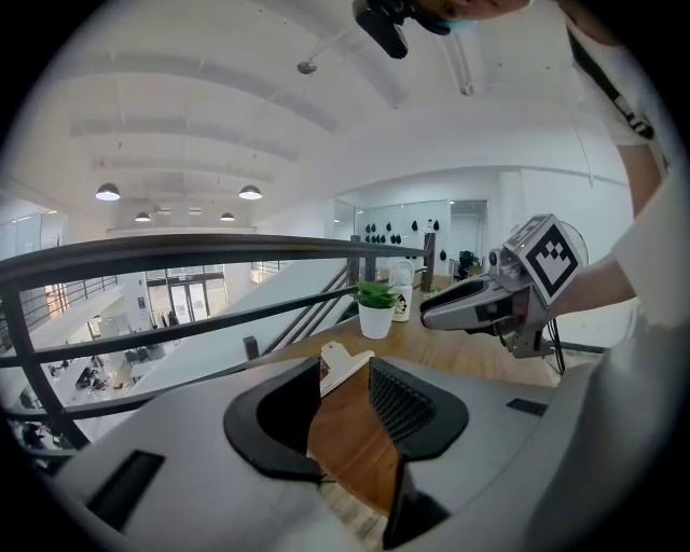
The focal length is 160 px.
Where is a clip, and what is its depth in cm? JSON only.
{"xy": [342, 361], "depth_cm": 31.6}
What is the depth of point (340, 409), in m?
0.222
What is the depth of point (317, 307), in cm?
268.6
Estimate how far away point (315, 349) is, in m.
0.393
